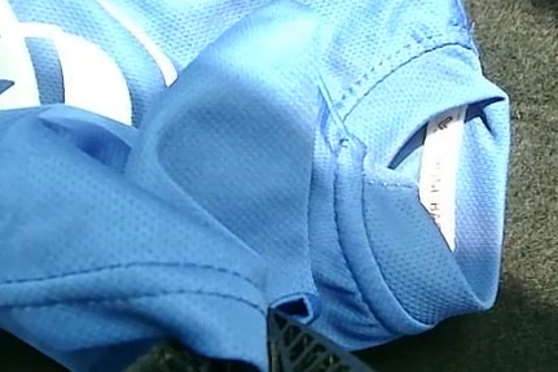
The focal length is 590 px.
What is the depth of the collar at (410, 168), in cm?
16.3
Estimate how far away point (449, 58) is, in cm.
16.4
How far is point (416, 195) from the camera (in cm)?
15.8
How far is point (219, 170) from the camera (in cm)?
13.9
